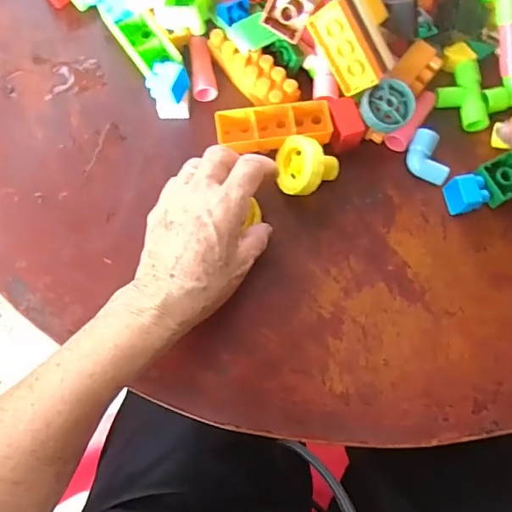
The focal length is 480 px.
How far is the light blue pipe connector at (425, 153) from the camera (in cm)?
38.8
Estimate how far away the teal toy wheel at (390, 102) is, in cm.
37.4
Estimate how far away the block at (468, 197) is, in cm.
37.8
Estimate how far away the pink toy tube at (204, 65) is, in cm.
40.8
